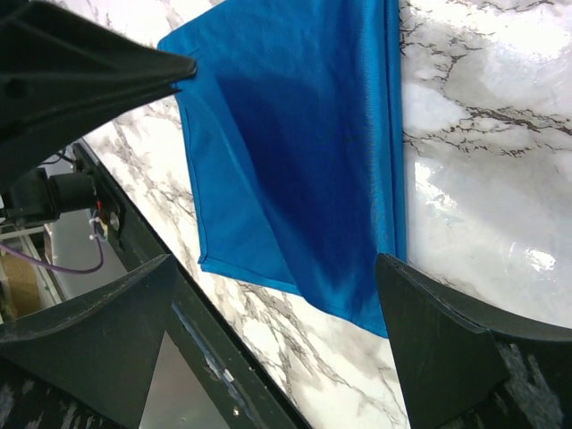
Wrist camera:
claw tip to the cloth near (x=290, y=103) distance (centimeters):
14.6
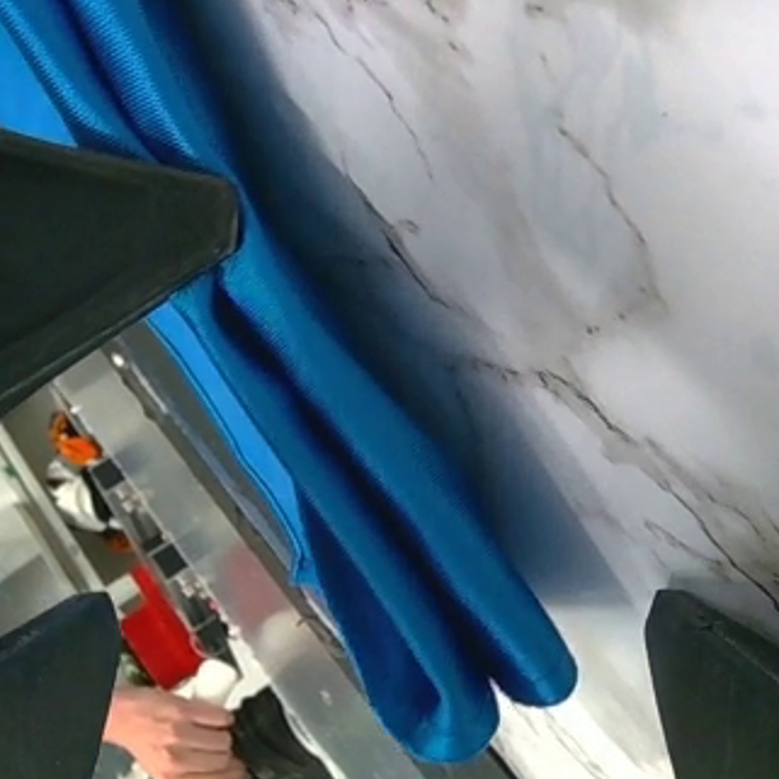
claw tip to the cloth near (x=64, y=47) distance (centimeters):
10.5
